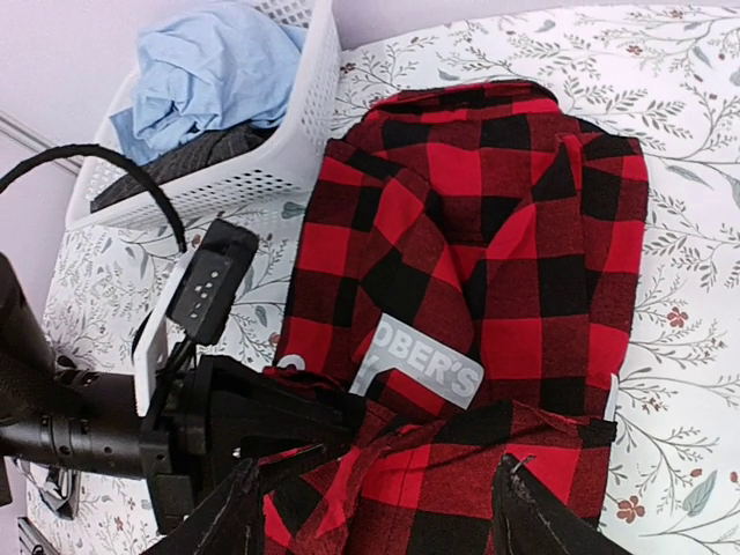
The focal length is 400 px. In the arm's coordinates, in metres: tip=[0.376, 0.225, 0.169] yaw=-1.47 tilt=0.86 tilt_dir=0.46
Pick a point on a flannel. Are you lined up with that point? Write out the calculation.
Flannel: pixel (476, 216)
Spot straight below the gripper: (455, 444)
Gap right in the picture ~ 0.017 m
Gap up in the picture ~ 0.146 m
Picture right, in the arm's axes = (cos(yaw), sin(yaw)) = (cos(-1.47), sin(-1.47)) = (0.101, -0.995)
Picture up, in the arm's axes = (-sin(yaw), cos(yaw)) = (0.995, 0.101)
Move = gap right * picture right + gap up * picture up = 0.017 * (0.101, -0.995) + 0.146 * (0.995, 0.101) = (0.147, -0.002) m
Target = tip + move = (0.376, 0.225) + (0.147, -0.002) = (0.523, 0.223) m
Length of the move = sqrt(0.147**2 + (-0.002)**2) = 0.147 m
Lined up (within 0.02 m)? 0.147 >= 0.02, so no
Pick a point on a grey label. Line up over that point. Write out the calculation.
Grey label: pixel (399, 347)
Spot straight below the gripper: (455, 444)
Gap right in the picture ~ -0.038 m
Gap up in the picture ~ 0.058 m
Picture right, in the arm's axes = (cos(yaw), sin(yaw)) = (cos(-1.47), sin(-1.47)) = (0.101, -0.995)
Picture up, in the arm's axes = (-sin(yaw), cos(yaw)) = (0.995, 0.101)
Move = gap right * picture right + gap up * picture up = -0.038 * (0.101, -0.995) + 0.058 * (0.995, 0.101) = (0.054, 0.044) m
Target = tip + move = (0.376, 0.225) + (0.054, 0.044) = (0.430, 0.269) m
Length of the move = sqrt(0.054**2 + 0.044**2) = 0.070 m
Lined up already (within 0.02 m)? 0.070 >= 0.02, so no
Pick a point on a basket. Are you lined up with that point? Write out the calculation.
Basket: pixel (281, 168)
Spot straight below the gripper: (455, 444)
Gap right in the picture ~ -0.115 m
Gap up in the picture ~ 0.195 m
Picture right, in the arm's axes = (cos(yaw), sin(yaw)) = (cos(-1.47), sin(-1.47)) = (0.101, -0.995)
Picture up, in the arm's axes = (-sin(yaw), cos(yaw)) = (0.995, 0.101)
Move = gap right * picture right + gap up * picture up = -0.115 * (0.101, -0.995) + 0.195 * (0.995, 0.101) = (0.182, 0.134) m
Target = tip + move = (0.376, 0.225) + (0.182, 0.134) = (0.558, 0.359) m
Length of the move = sqrt(0.182**2 + 0.134**2) = 0.226 m
Lined up (within 0.02 m)? 0.226 >= 0.02, so no
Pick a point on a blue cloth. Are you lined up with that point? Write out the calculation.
Blue cloth: pixel (216, 64)
Spot straight below the gripper: (455, 444)
Gap right in the picture ~ -0.183 m
Gap up in the picture ~ 0.321 m
Picture right, in the arm's axes = (cos(yaw), sin(yaw)) = (cos(-1.47), sin(-1.47)) = (0.101, -0.995)
Picture up, in the arm's axes = (-sin(yaw), cos(yaw)) = (0.995, 0.101)
Move = gap right * picture right + gap up * picture up = -0.183 * (0.101, -0.995) + 0.321 * (0.995, 0.101) = (0.301, 0.215) m
Target = tip + move = (0.376, 0.225) + (0.301, 0.215) = (0.677, 0.440) m
Length of the move = sqrt(0.301**2 + 0.215**2) = 0.370 m
Lined up (within 0.02 m)? 0.370 >= 0.02, so no
